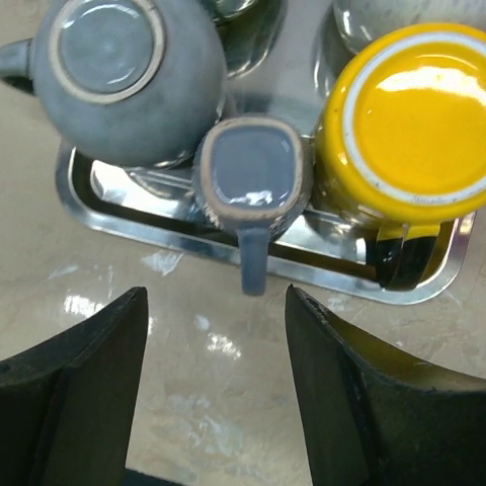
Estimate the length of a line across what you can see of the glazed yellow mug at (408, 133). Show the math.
Actual size ≈ 7.9 cm
Edges: (342, 73), (485, 203)
Apparent size = √((485 − 342)² + (203 − 73)²) = 193 px
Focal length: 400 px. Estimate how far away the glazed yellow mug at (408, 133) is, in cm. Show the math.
Distance from the camera = focal length × actual size ÷ apparent size = 400 × 7.9 ÷ 193 = 16.4 cm
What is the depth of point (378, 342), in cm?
9.2
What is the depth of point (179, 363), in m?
0.261
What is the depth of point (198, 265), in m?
0.259
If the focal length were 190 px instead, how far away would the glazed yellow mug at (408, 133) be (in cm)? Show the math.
Distance from the camera = focal length × actual size ÷ apparent size = 190 × 7.9 ÷ 193 = 7.8 cm
